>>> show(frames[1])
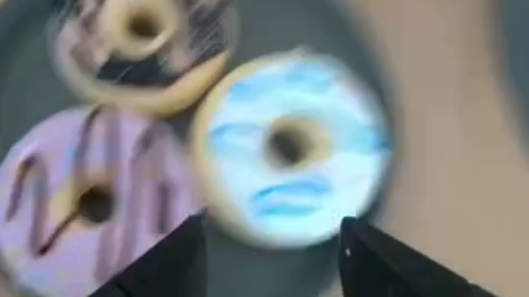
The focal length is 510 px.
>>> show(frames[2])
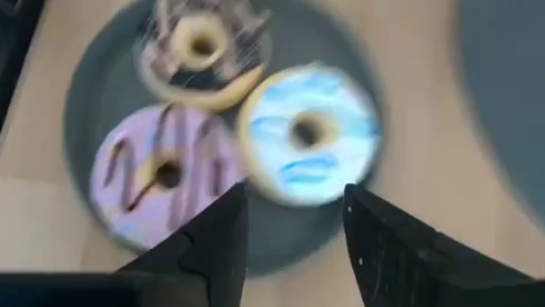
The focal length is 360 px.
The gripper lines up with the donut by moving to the left.
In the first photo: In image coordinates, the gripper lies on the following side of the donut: right.
